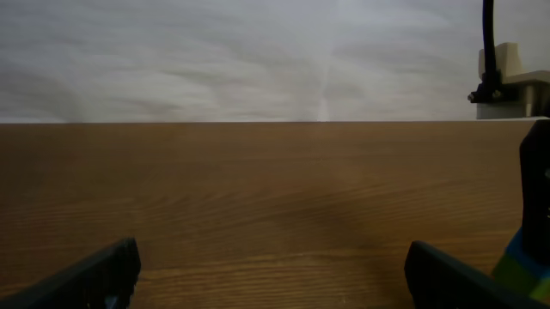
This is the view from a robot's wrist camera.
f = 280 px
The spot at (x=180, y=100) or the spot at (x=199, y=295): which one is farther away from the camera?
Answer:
The spot at (x=180, y=100)
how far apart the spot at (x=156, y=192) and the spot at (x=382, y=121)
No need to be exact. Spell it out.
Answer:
Fifty-seven centimetres
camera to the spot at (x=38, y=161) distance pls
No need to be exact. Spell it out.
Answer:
Forty-four centimetres
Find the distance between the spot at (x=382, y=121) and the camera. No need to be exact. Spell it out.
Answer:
Seventy-one centimetres
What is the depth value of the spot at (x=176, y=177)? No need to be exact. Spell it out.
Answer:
Forty-four centimetres
